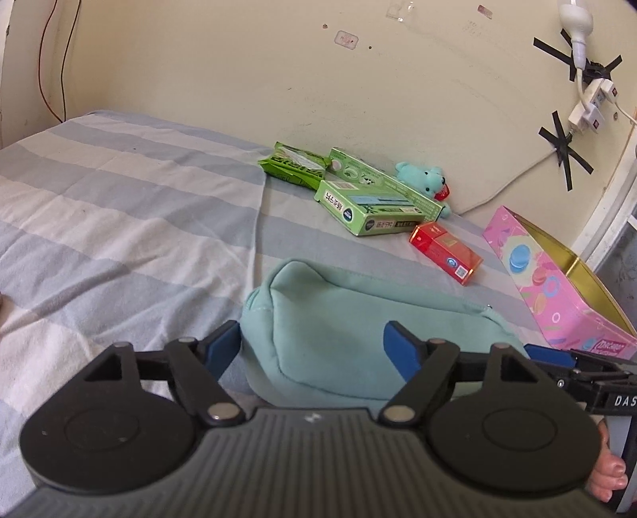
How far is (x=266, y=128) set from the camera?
1.504 ft

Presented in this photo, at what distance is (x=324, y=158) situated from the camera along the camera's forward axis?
446 mm

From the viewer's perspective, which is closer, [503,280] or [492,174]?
[503,280]

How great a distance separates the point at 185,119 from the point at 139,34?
0.193m

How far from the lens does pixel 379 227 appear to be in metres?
0.318

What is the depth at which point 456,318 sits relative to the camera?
207 millimetres

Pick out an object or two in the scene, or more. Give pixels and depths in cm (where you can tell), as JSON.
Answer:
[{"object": "mint pouch", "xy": [358, 326]}, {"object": "striped bed", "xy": [119, 223], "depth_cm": 20.3}]

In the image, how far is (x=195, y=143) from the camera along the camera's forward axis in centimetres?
38.2

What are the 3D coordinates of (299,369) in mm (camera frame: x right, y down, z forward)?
(-5, 51, 128)

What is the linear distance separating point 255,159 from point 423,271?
0.264 metres

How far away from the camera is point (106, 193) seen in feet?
0.745

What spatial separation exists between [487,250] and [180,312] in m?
0.470

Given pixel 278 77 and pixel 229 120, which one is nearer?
pixel 278 77

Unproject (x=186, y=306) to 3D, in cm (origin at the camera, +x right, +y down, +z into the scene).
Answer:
(-7.5, 3.0, 16.8)

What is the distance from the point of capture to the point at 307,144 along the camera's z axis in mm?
475

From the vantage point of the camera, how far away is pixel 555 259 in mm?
512

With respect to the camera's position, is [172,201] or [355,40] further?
[355,40]

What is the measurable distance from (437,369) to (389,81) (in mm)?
462
